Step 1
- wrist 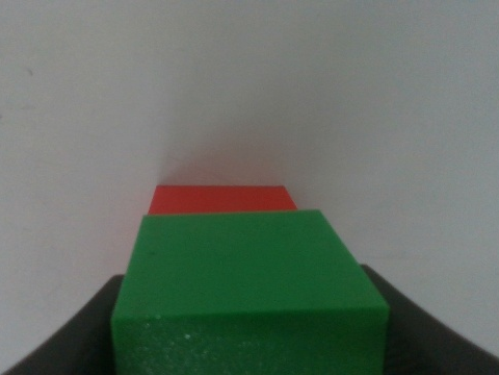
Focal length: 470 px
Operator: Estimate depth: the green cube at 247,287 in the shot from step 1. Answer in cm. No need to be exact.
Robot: 9cm
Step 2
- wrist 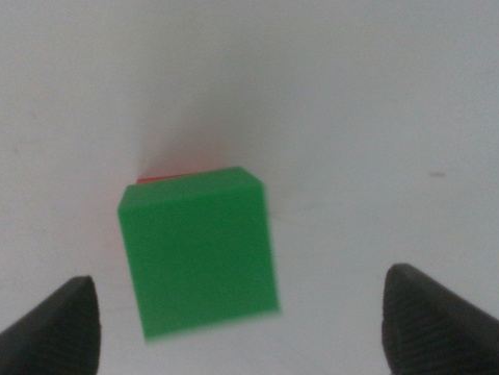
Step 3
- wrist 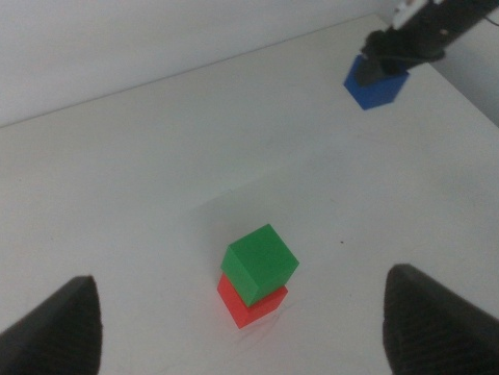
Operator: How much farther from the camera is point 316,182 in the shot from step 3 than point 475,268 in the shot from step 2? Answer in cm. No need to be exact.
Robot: 37cm
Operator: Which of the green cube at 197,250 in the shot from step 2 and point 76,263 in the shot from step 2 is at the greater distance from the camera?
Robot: point 76,263 in the shot from step 2
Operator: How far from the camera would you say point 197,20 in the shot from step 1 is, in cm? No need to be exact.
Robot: 17cm
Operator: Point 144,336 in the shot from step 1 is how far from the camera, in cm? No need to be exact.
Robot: 8cm
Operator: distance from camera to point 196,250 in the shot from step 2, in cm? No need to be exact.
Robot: 15cm
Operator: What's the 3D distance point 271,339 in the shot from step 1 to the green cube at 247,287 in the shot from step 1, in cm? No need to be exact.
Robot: 1cm
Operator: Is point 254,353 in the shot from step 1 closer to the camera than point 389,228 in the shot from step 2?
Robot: yes
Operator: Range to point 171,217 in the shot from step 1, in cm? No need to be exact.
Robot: 13cm
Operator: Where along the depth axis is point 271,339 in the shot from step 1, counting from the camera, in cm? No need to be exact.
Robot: 8cm
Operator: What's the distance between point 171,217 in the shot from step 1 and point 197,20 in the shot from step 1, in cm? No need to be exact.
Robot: 8cm
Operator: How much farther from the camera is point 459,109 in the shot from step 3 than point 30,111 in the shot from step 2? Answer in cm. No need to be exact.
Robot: 55cm
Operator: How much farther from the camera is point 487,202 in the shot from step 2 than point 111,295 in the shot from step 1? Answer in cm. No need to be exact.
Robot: 18cm
